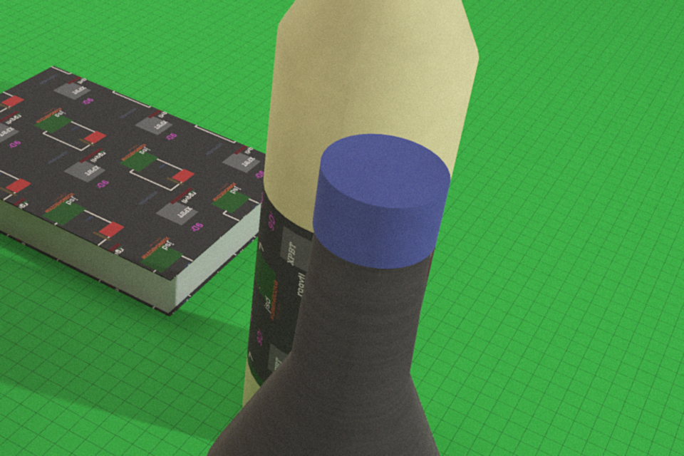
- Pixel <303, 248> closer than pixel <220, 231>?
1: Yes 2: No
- 1
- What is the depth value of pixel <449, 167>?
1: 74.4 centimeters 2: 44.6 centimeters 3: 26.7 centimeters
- 2
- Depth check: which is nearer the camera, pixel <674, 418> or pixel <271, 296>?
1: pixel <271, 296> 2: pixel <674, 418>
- 1
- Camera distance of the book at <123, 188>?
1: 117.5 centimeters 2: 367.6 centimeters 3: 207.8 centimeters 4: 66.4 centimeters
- 4
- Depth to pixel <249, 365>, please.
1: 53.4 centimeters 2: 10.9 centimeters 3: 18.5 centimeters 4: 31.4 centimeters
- 1
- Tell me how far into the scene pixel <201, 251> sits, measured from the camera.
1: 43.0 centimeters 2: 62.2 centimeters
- 2
